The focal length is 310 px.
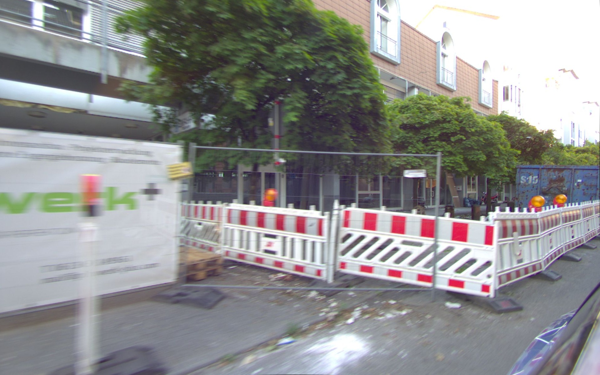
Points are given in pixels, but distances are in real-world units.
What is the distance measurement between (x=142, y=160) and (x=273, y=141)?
9.13 feet

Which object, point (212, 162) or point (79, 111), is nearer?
point (212, 162)

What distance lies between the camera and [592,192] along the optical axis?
1104 centimetres

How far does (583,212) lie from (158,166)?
33.6ft

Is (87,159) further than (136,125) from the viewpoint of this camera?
No

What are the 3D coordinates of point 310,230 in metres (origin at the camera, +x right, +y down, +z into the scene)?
(0.33, 1.02, 7.07)

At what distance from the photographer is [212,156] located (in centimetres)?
649

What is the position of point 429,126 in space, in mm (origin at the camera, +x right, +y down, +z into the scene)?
(4113, -1697, 9586)

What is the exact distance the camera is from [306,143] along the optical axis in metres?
6.61

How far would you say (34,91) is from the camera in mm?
8402

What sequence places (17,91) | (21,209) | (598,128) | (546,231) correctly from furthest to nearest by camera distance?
(598,128), (17,91), (546,231), (21,209)

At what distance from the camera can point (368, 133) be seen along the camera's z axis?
6.89 m

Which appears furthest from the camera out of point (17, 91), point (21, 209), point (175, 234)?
point (17, 91)

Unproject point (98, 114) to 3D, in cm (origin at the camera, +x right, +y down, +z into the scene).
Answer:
(-603, -204, 948)

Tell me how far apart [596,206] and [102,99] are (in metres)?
15.4

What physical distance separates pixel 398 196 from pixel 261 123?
15.0 metres

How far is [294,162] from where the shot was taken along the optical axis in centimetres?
655

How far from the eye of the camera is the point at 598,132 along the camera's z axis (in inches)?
2484

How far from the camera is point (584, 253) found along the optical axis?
23.7 ft

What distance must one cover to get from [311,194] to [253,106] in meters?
11.2

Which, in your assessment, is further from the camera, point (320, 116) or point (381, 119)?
point (320, 116)

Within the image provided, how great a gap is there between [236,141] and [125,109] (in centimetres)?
445

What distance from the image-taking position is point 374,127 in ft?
23.0
